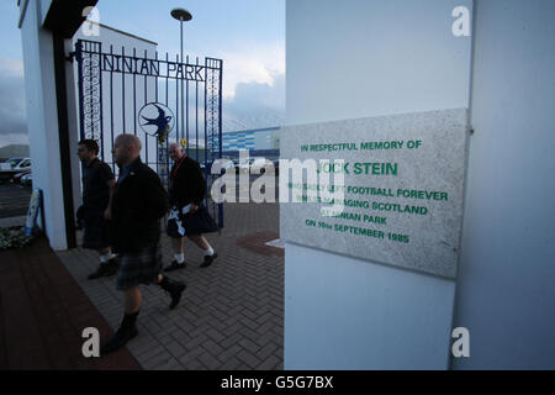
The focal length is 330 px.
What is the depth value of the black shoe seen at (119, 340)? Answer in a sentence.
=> The camera sees the black shoe seen at (119, 340) at a depth of 2.17 m.
